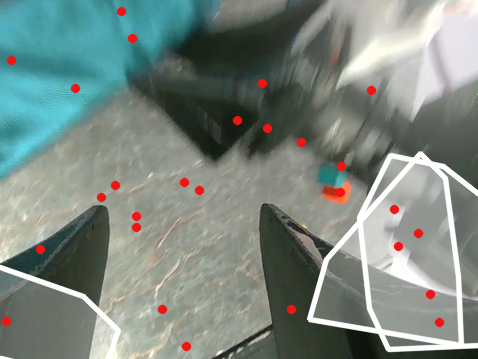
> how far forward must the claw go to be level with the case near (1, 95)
90mm or so.
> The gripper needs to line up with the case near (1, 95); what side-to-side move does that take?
101mm left, more or less.
